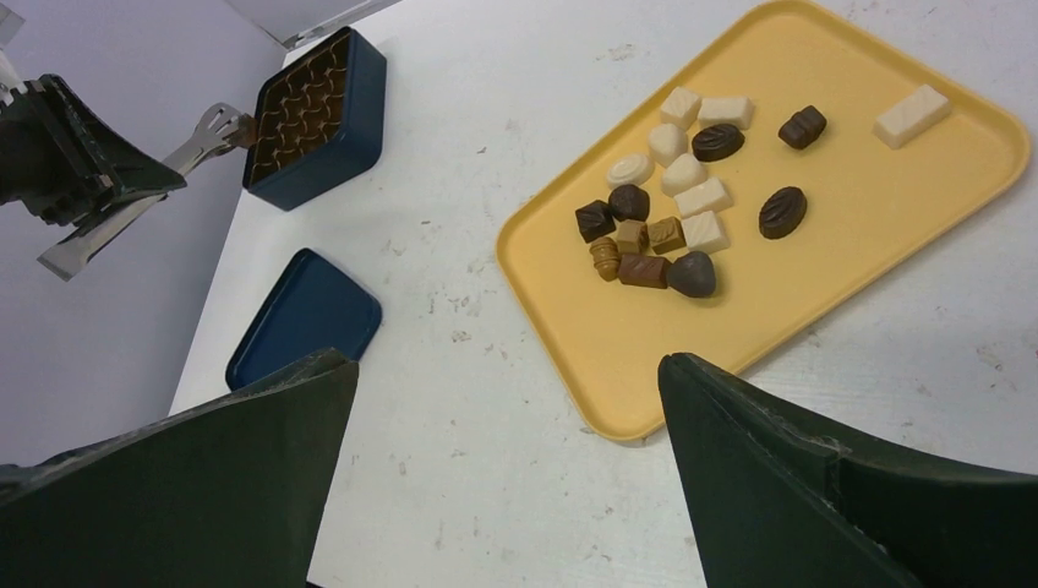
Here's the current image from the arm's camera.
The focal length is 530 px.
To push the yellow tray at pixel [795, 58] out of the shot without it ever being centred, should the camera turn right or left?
left
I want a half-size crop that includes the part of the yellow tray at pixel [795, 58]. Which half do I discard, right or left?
left
